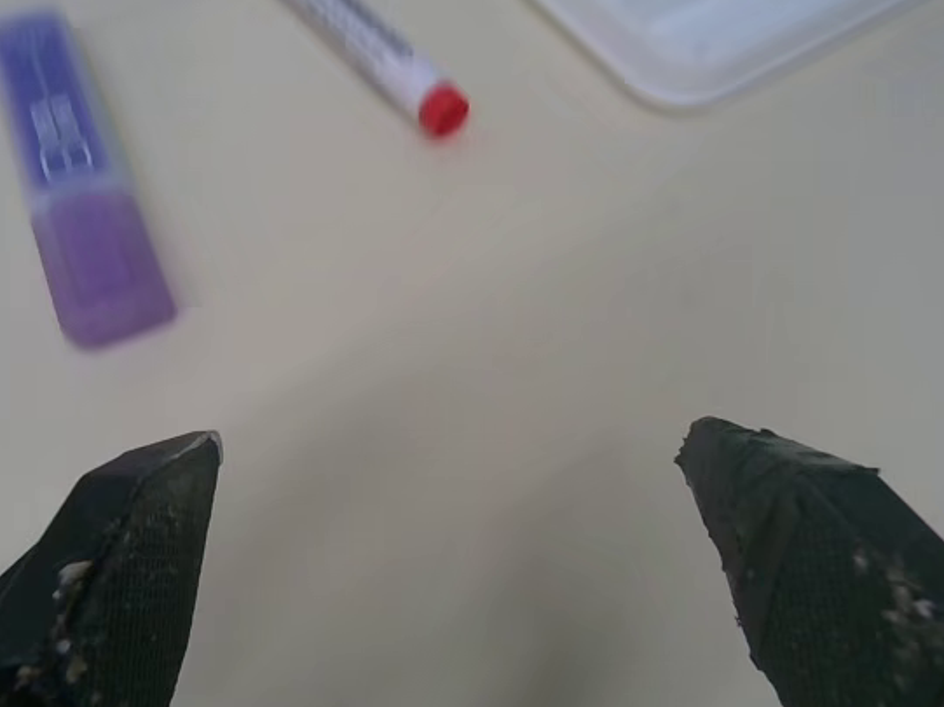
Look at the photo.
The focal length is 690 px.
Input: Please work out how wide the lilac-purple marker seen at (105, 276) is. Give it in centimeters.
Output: 2.8 cm
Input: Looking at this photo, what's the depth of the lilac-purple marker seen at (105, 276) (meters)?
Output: 0.171 m
